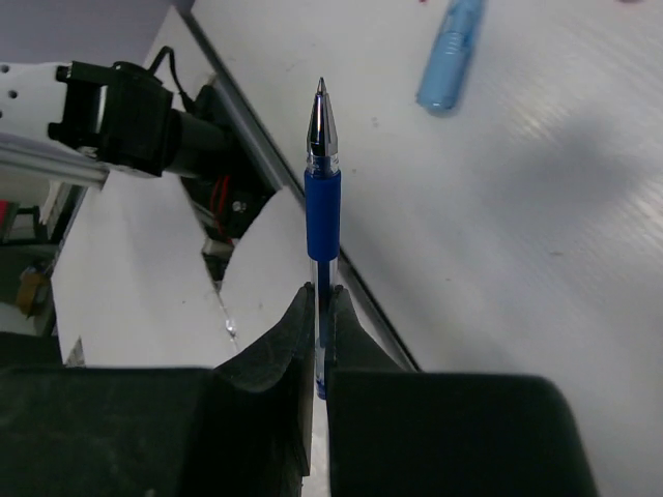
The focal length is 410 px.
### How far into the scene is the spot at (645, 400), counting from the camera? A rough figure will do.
around 19 cm

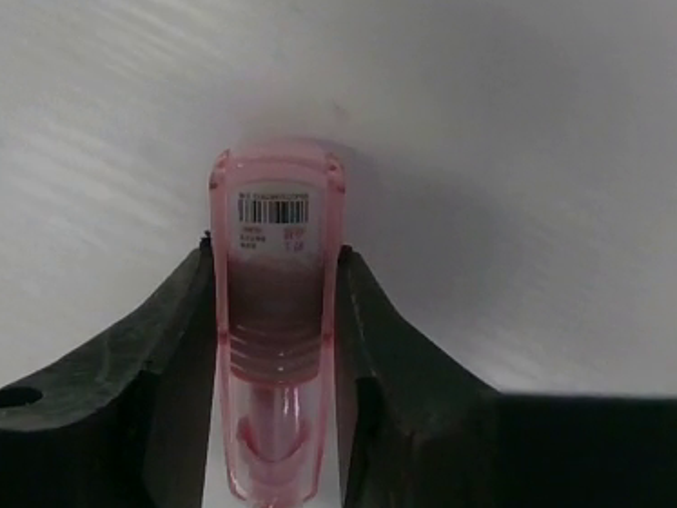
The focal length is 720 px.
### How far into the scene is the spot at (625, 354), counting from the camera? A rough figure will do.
around 18 cm

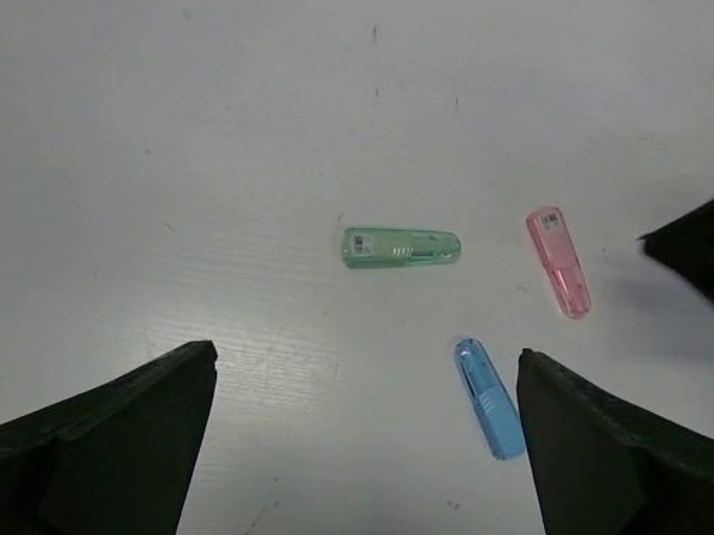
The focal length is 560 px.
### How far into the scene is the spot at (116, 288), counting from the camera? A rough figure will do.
around 37 cm

